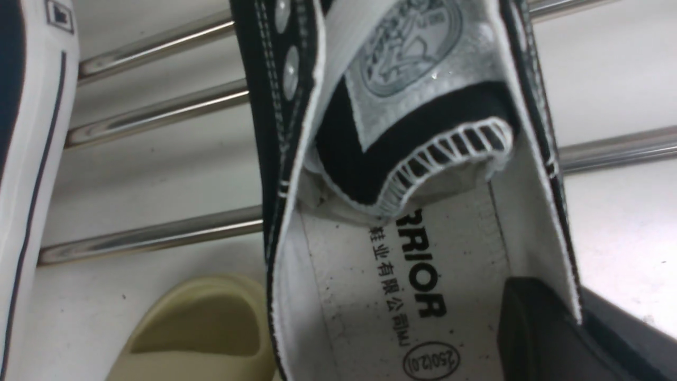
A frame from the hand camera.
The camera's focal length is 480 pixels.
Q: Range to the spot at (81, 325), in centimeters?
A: About 32.6 centimeters.
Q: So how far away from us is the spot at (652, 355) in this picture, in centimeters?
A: 8.0 centimeters.
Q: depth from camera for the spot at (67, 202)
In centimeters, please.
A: 34.7 centimeters or so.
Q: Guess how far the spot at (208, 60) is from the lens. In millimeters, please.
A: 317 millimeters or so.
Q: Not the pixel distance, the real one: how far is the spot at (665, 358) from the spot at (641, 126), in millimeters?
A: I'd say 175 millimeters.
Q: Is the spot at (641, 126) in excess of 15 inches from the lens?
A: no
